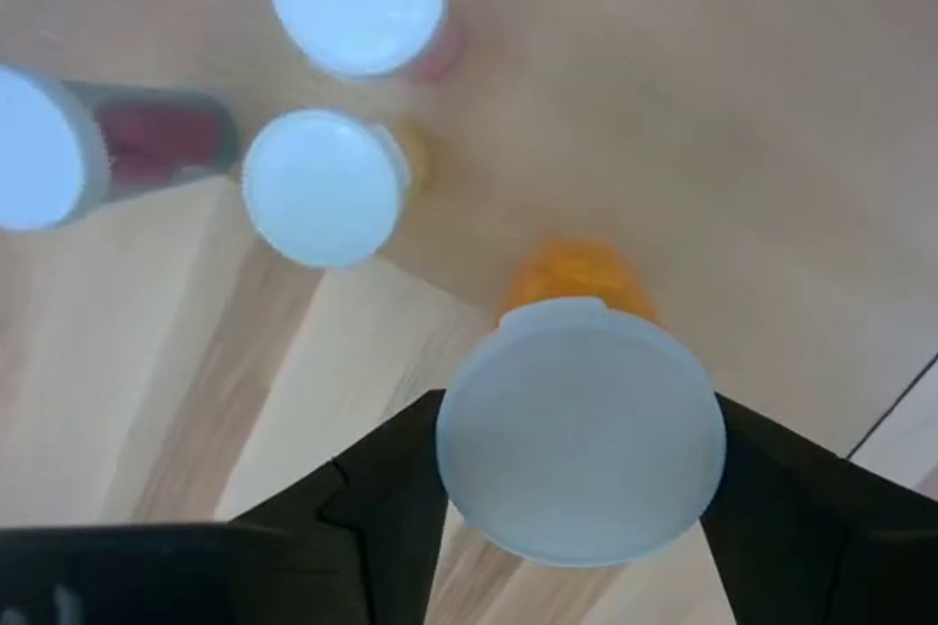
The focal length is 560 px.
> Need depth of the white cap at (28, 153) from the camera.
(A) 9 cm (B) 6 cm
A
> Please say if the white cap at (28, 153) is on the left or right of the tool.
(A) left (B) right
A
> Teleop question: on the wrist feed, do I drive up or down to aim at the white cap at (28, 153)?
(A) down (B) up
B
